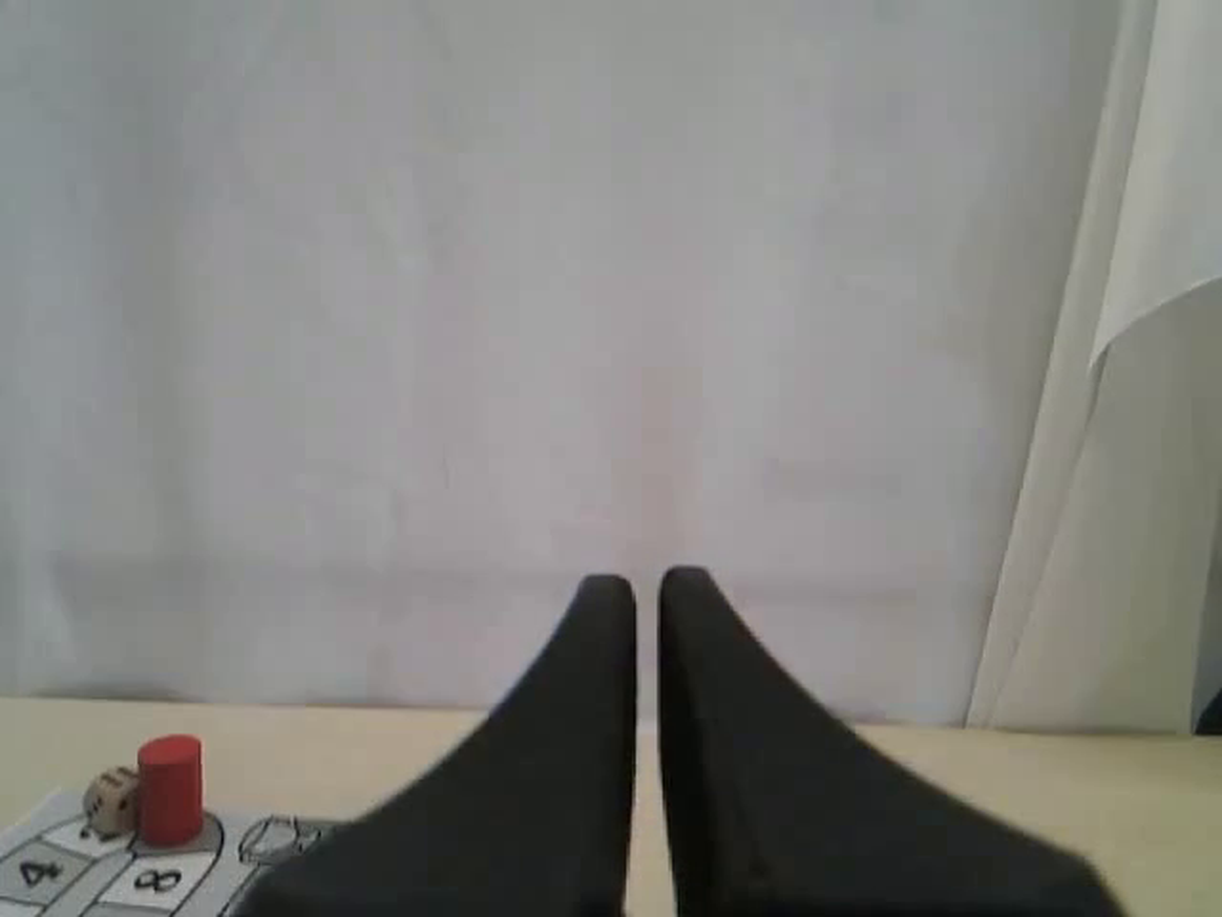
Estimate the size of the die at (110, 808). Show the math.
Real size ~ 3.8 cm
Edges: (110, 768), (110, 835)
Size in the image = 835 - 768 = 67 px
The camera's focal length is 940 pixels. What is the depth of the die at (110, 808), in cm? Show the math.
Depth = focal length * real size / size in the image = 940 * 3.8 / 67 = 53.3 cm
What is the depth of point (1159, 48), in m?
0.630
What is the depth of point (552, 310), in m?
0.693
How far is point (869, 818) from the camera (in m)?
0.062
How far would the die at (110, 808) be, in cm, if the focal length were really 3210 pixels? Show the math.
Depth = focal length * real size / size in the image = 3210 * 3.8 / 67 = 182.1 cm
